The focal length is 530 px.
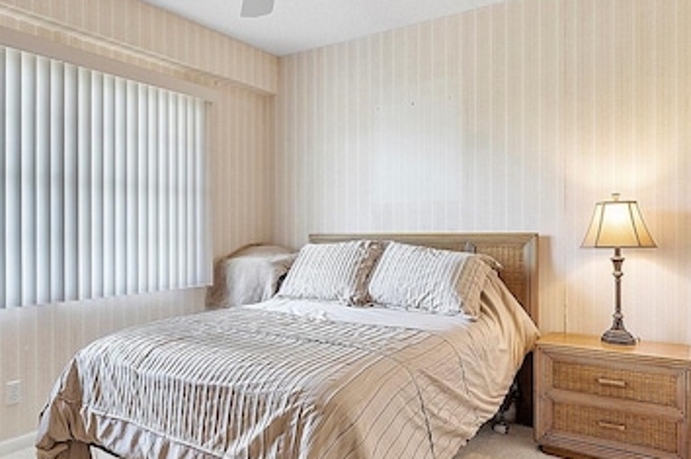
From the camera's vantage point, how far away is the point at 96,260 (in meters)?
3.14

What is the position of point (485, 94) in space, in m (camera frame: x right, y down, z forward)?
(0.89, -0.88, 3.62)

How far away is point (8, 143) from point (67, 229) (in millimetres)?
567

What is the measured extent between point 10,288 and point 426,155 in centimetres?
275

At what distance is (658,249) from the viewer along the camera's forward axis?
3092 millimetres

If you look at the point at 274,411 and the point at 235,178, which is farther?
the point at 235,178

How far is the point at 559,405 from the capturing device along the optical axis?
9.41 ft

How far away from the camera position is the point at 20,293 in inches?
107

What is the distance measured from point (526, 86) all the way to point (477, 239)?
100 cm

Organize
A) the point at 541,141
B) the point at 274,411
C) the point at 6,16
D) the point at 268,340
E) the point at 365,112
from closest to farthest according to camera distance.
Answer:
the point at 274,411 < the point at 268,340 < the point at 6,16 < the point at 541,141 < the point at 365,112

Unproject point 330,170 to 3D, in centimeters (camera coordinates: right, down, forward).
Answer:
(-14, -46, 426)

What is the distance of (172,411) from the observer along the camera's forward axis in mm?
1913

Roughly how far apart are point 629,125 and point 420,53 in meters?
1.42

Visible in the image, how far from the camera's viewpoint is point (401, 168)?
392cm

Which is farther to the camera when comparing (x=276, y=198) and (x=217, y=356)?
(x=276, y=198)

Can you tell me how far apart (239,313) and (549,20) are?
8.42 ft

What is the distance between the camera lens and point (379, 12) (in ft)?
12.0

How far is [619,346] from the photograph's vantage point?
9.37 feet

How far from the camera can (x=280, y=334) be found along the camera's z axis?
7.73 feet

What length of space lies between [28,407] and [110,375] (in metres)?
1.14

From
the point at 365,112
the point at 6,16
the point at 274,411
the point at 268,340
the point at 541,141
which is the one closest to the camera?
the point at 274,411

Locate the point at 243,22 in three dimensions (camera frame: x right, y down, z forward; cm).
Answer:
(-75, -148, 378)
